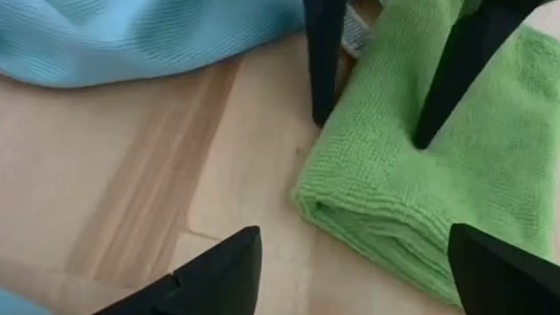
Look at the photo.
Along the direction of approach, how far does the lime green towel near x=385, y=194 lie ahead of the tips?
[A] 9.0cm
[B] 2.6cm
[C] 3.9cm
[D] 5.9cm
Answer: B
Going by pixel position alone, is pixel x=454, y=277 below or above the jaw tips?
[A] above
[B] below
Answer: B
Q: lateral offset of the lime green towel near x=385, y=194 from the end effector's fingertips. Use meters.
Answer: right by 0.013m
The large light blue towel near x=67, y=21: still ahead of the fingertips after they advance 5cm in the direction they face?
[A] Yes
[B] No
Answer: B
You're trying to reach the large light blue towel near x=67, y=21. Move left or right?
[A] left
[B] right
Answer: A
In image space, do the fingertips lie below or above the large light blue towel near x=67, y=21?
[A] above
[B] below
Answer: B
